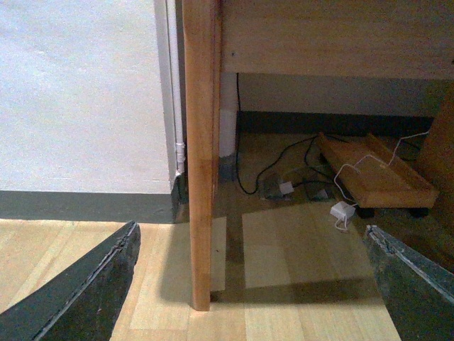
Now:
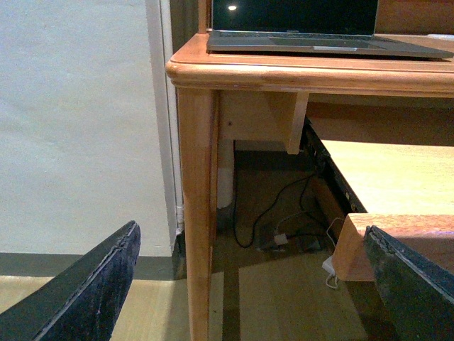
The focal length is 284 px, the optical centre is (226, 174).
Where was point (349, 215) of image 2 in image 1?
moved
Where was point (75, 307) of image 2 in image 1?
on the gripper
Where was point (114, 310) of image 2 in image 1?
on the gripper
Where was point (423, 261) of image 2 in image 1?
on the gripper
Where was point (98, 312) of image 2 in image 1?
on the gripper
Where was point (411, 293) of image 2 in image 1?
on the gripper
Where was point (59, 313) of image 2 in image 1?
on the gripper
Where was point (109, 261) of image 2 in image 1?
on the gripper
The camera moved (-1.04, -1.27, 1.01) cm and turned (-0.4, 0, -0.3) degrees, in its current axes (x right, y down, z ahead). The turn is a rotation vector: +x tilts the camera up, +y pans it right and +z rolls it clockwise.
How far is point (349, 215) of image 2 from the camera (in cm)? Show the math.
Same point in image 1: it moved, so can't triangulate
Depth ~ 17.8 cm
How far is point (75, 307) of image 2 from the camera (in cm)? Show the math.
Same point in image 1: it moves with the camera, so can't triangulate
Depth ~ 6.5 cm
